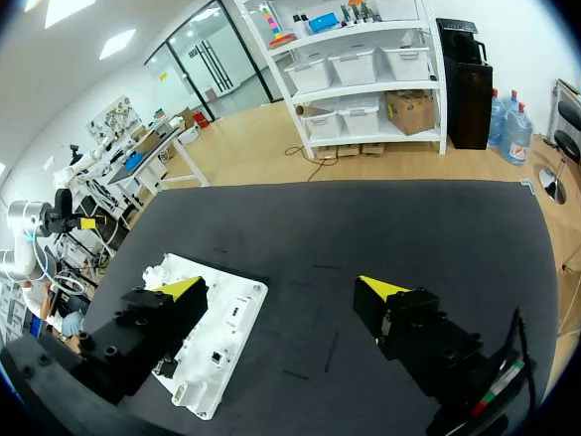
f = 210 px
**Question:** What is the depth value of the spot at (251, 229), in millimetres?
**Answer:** About 404 millimetres

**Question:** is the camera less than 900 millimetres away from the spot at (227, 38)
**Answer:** Nope

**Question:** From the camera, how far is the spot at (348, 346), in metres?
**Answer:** About 0.212 metres

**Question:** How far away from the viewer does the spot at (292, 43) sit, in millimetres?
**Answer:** About 1004 millimetres

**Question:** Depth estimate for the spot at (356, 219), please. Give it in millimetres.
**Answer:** About 324 millimetres

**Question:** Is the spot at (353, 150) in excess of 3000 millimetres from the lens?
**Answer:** Nope

